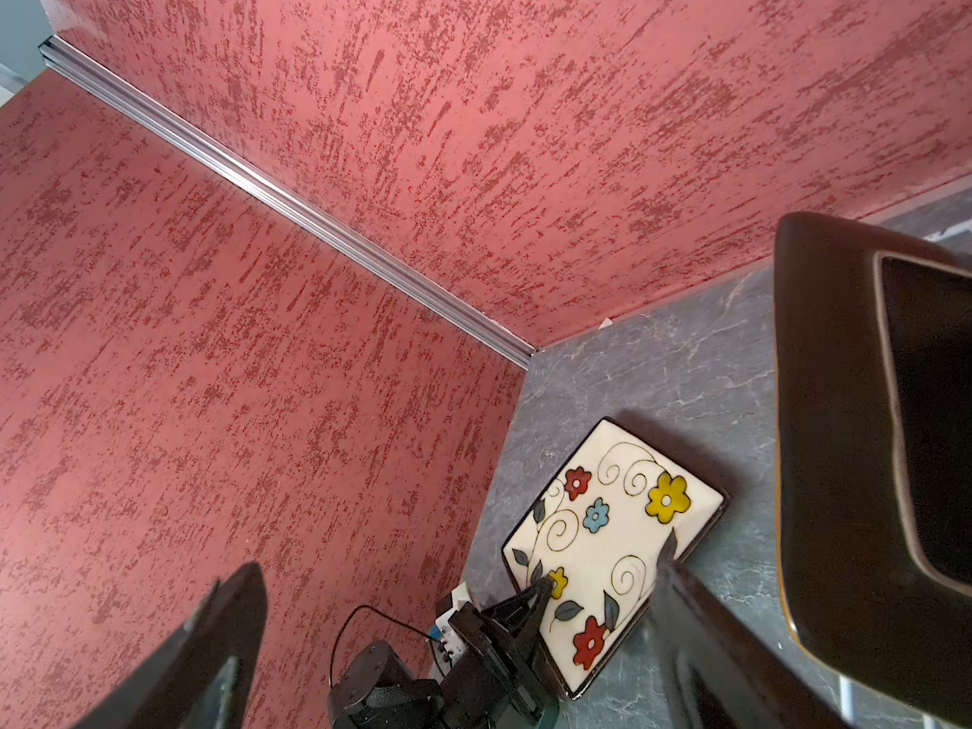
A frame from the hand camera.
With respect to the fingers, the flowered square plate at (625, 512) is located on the right.
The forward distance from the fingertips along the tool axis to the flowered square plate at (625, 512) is 0.284m.
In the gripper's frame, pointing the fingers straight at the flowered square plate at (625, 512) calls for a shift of 0.185m right and 0.288m down.
